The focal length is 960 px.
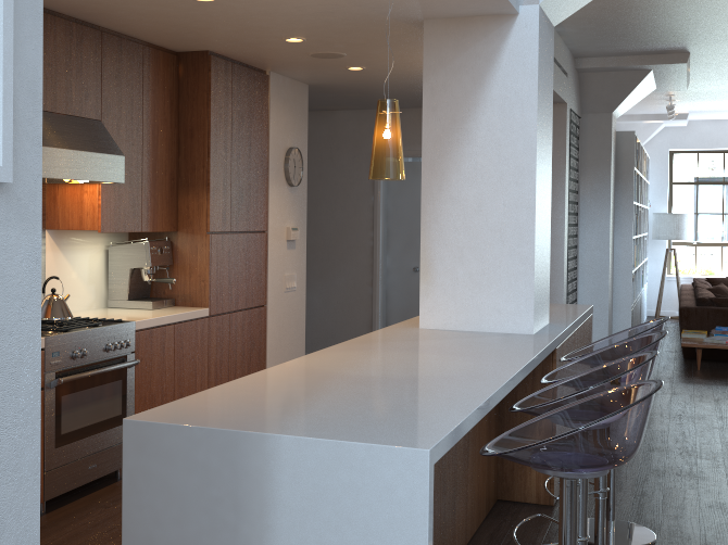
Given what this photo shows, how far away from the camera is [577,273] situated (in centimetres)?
991

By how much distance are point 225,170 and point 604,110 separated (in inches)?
196

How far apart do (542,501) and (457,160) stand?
179 centimetres

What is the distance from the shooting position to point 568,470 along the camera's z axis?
253 centimetres

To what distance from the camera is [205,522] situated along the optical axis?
8.76 feet

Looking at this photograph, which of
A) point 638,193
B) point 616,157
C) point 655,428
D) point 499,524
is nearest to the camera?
point 499,524

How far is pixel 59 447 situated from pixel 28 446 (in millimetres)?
3575

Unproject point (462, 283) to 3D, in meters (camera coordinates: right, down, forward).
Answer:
(0.51, 0.06, 5.10)

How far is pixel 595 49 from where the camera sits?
8736 millimetres

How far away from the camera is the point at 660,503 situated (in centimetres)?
508

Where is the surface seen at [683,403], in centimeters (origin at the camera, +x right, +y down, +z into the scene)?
(254, 104, 789)

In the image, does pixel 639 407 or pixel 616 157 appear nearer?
pixel 639 407

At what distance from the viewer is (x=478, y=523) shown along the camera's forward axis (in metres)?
4.57

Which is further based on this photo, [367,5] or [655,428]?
[655,428]

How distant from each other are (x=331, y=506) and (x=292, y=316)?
492cm

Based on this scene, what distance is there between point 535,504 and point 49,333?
2629mm

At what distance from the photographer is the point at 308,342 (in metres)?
9.61

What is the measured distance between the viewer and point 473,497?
4428 millimetres

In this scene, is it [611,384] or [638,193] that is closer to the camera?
[611,384]

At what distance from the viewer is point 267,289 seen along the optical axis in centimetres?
697

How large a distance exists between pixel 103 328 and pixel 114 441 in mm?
626

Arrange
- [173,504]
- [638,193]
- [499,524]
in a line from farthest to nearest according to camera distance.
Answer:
[638,193] > [499,524] > [173,504]

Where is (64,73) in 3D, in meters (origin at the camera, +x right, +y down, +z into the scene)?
(-1.57, -1.05, 4.94)
